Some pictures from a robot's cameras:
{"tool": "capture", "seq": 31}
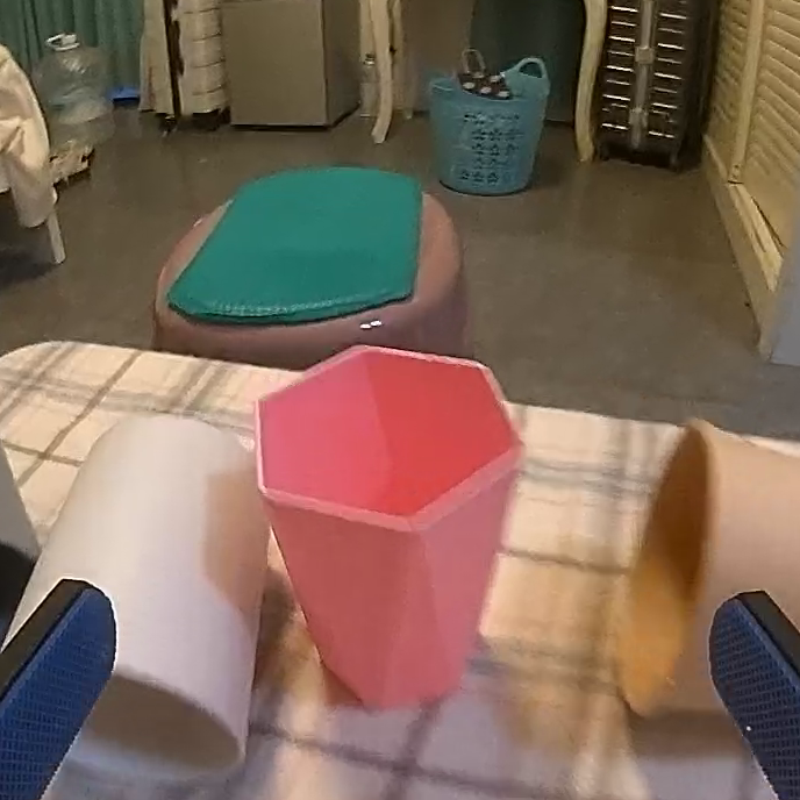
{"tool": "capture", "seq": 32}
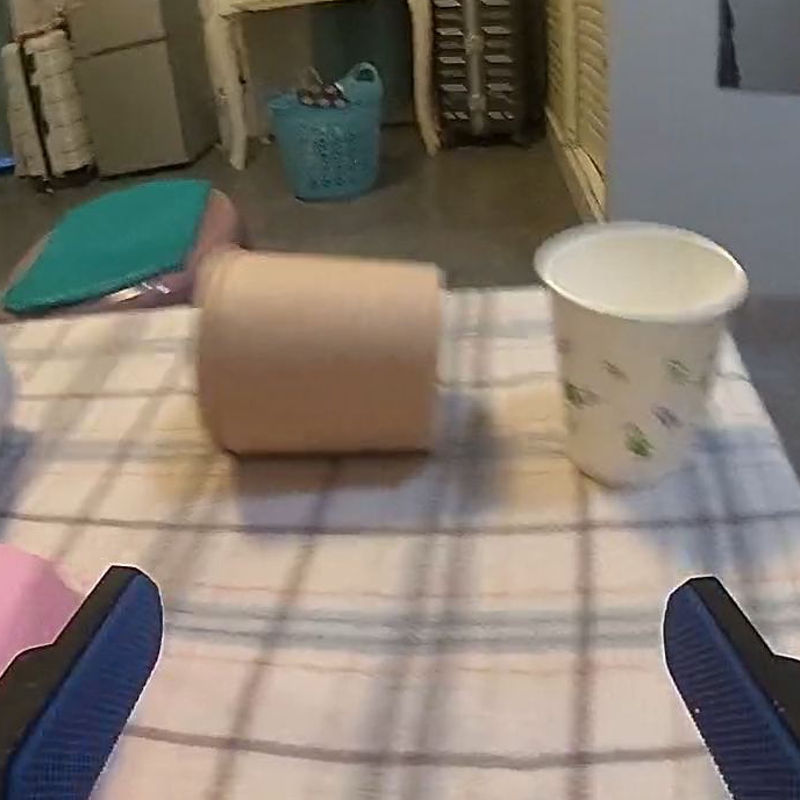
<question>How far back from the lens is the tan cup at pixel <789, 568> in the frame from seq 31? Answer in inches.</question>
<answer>That's 6.1 in.</answer>
